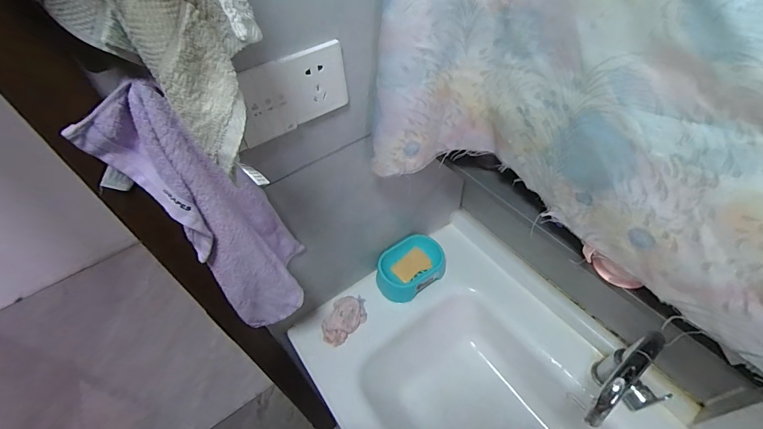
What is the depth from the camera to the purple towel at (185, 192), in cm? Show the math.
Edge pixels: (102, 101), (301, 306)
True size parallel to the image plane ≈ 38.3 cm
Apparent size = √((301 - 102)² + (306 - 101)²) = 286 px
Focal length ≈ 360 px
Distance = focal length × true size / apparent size = 360 × 38.3 / 286 = 48.2 cm
